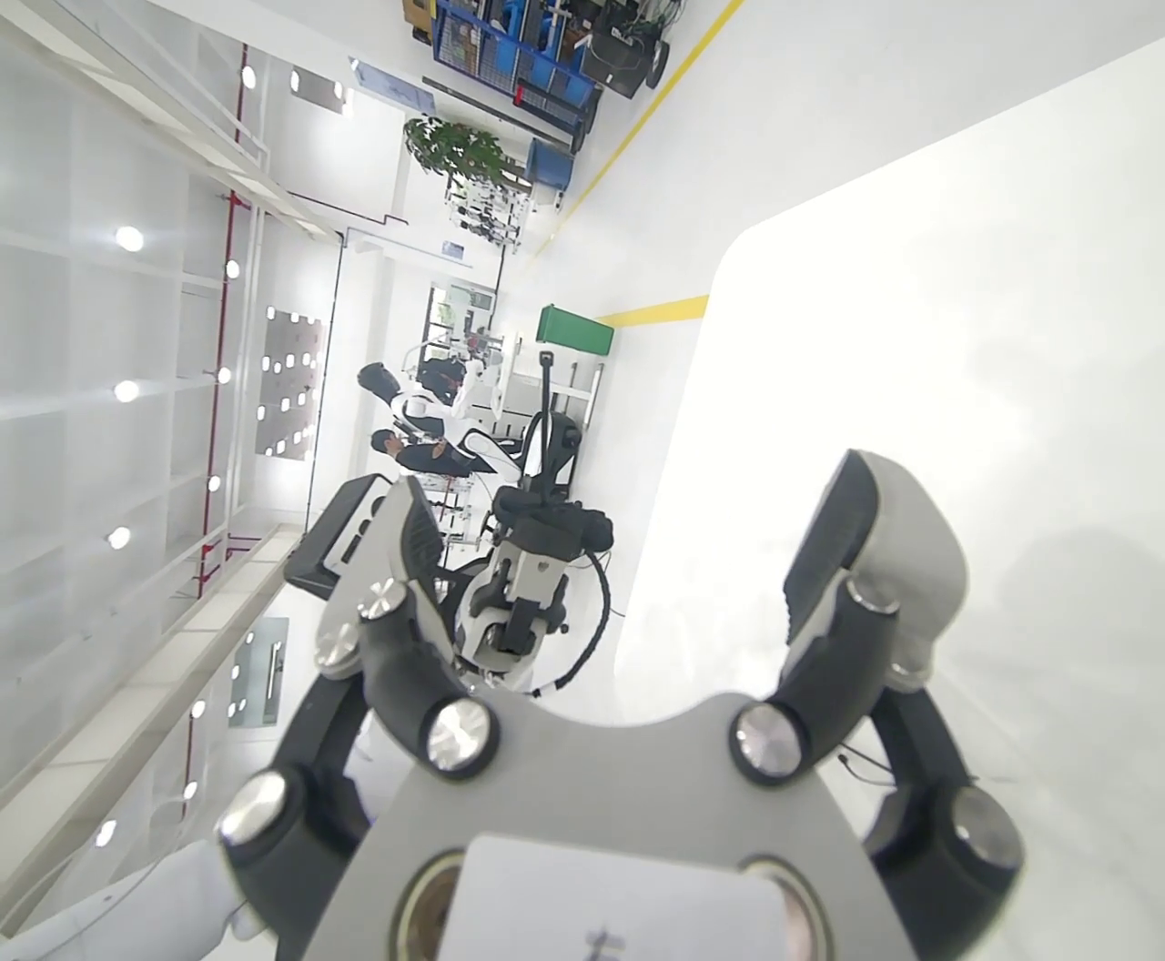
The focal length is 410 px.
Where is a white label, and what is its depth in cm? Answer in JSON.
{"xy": [523, 902], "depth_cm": 4.3}
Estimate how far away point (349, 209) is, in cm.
528.7
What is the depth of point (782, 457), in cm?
33.9
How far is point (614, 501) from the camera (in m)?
2.308
